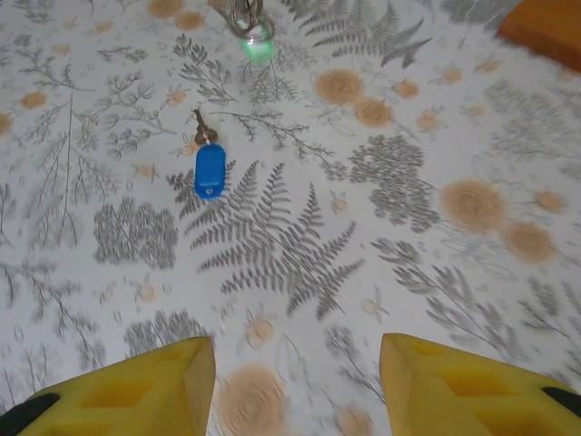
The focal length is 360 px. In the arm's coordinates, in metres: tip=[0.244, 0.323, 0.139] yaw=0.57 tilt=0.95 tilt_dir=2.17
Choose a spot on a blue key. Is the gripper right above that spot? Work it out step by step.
Blue key: pixel (209, 169)
Going straight down, the gripper lands at: (307, 385)
Offset right in the picture ~ -0.068 m
Offset up in the picture ~ 0.148 m
Picture right, in the arm's axes = (cos(yaw), sin(yaw)) = (cos(0.57), sin(0.57)) = (0.842, 0.540)
Picture up, in the arm's axes = (-sin(yaw), cos(yaw)) = (-0.540, 0.842)
Move = offset right * picture right + offset up * picture up = -0.068 * (0.842, 0.540) + 0.148 * (-0.540, 0.842) = (-0.137, 0.088) m
Goal = tip + move = (0.244, 0.323) + (-0.137, 0.088) = (0.107, 0.411) m
Distance to move = sqrt((-0.137)**2 + 0.088**2) = 0.163 m
Lined up (within 0.02 m)? 0.163 >= 0.02, so no
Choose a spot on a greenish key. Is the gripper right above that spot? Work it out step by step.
Greenish key: pixel (257, 45)
Going straight down, the gripper lands at: (307, 385)
Offset right in the picture ~ -0.036 m
Offset up in the picture ~ 0.292 m
Picture right, in the arm's axes = (cos(yaw), sin(yaw)) = (cos(0.57), sin(0.57)) = (0.842, 0.540)
Picture up, in the arm's axes = (-sin(yaw), cos(yaw)) = (-0.540, 0.842)
Move = offset right * picture right + offset up * picture up = -0.036 * (0.842, 0.540) + 0.292 * (-0.540, 0.842) = (-0.188, 0.226) m
Goal = tip + move = (0.244, 0.323) + (-0.188, 0.226) = (0.056, 0.549) m
Distance to move = sqrt((-0.188)**2 + 0.226**2) = 0.294 m
Lined up (within 0.02 m)? 0.294 >= 0.02, so no
